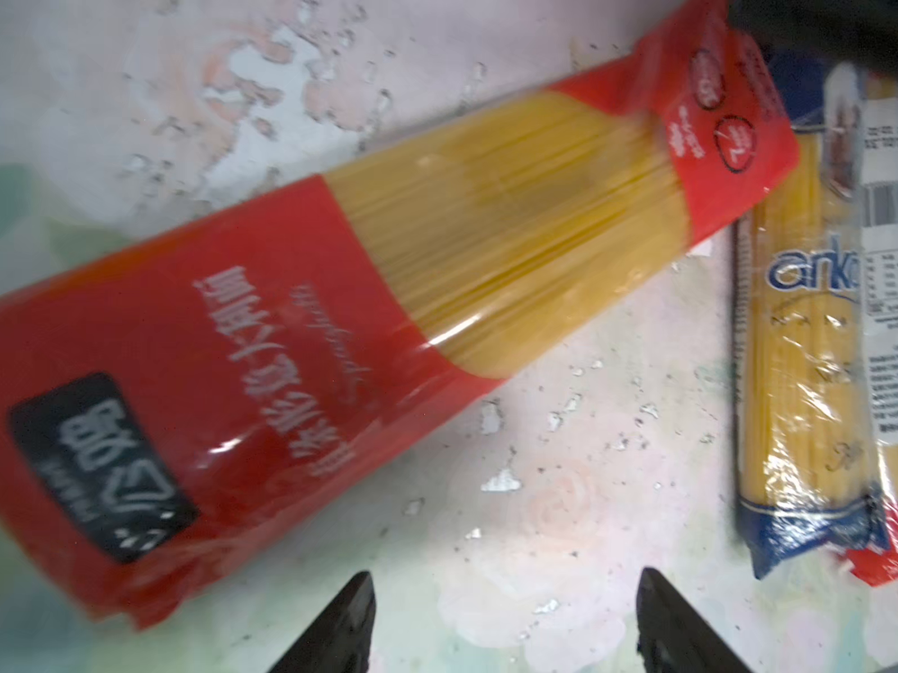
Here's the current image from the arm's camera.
(1) tcp to the blue-ended package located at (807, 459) along the approach axis, how far
Don't use digits.
Solution: Three inches
(2) Does the end effector have to travel left to line up with the blue-ended package?
Solution: No
